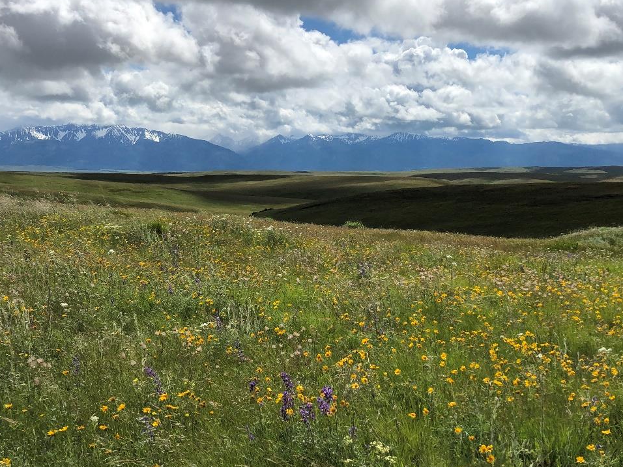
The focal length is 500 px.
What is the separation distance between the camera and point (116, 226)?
16.9 meters

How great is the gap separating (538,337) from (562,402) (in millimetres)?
2392

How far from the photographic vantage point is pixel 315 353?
21.2ft

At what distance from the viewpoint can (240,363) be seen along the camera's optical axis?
6.38m

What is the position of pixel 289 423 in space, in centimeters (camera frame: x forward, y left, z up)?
(427, 18, -161)

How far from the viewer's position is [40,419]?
5.11 m

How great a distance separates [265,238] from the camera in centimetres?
1732

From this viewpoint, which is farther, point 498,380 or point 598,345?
point 598,345

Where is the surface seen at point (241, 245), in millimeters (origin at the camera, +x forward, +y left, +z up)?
(16271, 2167, -389)

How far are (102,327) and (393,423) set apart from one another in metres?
5.38

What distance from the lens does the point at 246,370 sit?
599 centimetres

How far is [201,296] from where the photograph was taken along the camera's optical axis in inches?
369

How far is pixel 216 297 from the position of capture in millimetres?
9222

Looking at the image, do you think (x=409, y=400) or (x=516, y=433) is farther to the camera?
(x=409, y=400)

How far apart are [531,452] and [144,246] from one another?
1283 centimetres

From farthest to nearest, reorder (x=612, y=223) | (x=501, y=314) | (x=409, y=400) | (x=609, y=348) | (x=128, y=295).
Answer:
1. (x=612, y=223)
2. (x=128, y=295)
3. (x=501, y=314)
4. (x=609, y=348)
5. (x=409, y=400)

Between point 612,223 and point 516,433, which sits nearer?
point 516,433

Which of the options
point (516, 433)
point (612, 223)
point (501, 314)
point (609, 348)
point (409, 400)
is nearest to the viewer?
point (516, 433)

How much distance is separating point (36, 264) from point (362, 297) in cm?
683

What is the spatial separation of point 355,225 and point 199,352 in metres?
34.8

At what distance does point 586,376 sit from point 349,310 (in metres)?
3.88

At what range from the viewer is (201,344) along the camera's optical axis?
667 cm

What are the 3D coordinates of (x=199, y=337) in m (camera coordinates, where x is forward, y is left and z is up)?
(6.94, 1.49, -1.41)
